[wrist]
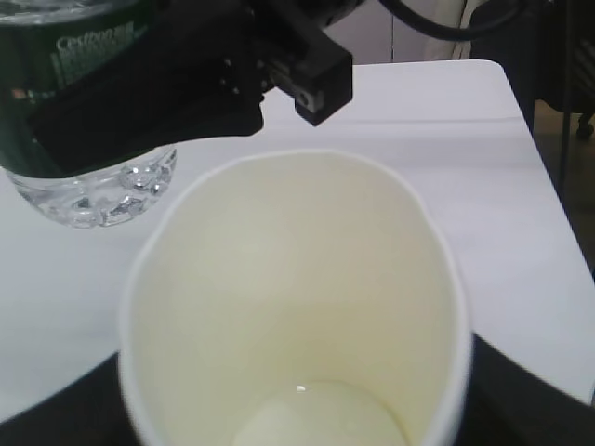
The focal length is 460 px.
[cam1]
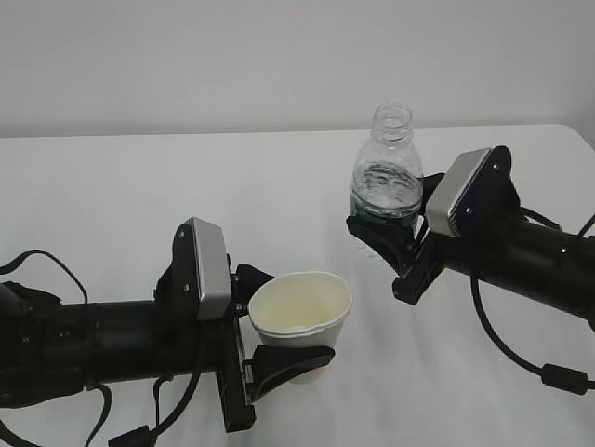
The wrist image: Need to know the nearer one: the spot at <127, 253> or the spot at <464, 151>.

The spot at <127, 253>.

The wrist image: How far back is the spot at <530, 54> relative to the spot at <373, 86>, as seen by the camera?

About 40.4cm.

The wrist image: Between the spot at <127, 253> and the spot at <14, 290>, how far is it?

About 7.0cm.

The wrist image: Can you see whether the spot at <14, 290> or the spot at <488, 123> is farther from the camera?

The spot at <488, 123>.

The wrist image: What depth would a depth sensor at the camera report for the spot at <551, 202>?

About 31.2cm.

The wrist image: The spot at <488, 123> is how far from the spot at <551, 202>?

About 12.2cm.

